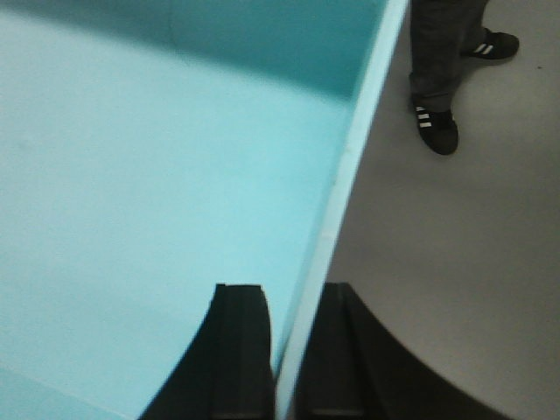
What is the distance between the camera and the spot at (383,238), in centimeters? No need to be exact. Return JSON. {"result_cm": 126}
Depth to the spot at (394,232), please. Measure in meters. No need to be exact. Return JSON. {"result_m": 1.25}
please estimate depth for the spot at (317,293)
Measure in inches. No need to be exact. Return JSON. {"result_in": 4}
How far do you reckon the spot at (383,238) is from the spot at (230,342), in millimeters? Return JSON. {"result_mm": 1213}
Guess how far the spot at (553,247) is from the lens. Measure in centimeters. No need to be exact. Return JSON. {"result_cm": 117}
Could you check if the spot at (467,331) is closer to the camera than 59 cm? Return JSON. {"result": false}
